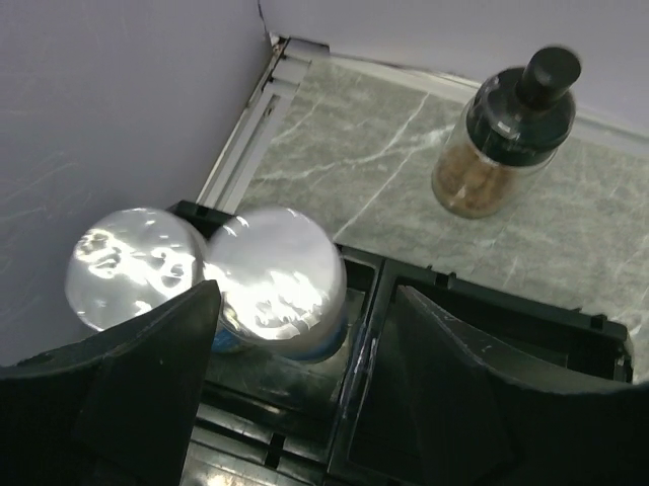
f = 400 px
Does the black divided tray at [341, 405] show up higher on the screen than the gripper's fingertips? No.
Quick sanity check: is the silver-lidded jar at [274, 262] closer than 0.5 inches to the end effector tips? No.
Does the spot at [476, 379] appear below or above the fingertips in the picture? Below.
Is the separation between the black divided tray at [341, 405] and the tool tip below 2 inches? No.
